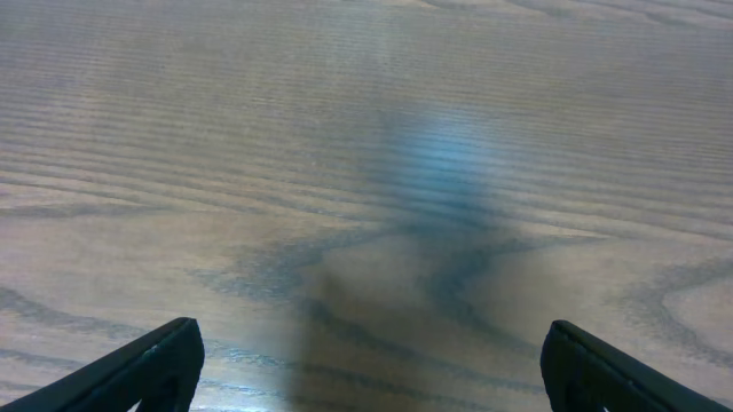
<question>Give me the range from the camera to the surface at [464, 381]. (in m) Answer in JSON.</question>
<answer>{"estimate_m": 0.178}</answer>
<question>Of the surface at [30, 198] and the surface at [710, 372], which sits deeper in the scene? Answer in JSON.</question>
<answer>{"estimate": "surface at [30, 198]"}</answer>
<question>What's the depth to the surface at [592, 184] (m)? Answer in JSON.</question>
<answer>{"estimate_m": 0.223}</answer>
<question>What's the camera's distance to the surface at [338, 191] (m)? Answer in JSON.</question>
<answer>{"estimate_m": 0.217}</answer>
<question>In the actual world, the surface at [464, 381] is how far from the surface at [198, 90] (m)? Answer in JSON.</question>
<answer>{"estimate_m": 0.236}</answer>
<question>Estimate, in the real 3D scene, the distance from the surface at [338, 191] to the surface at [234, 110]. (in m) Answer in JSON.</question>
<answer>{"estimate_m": 0.090}</answer>
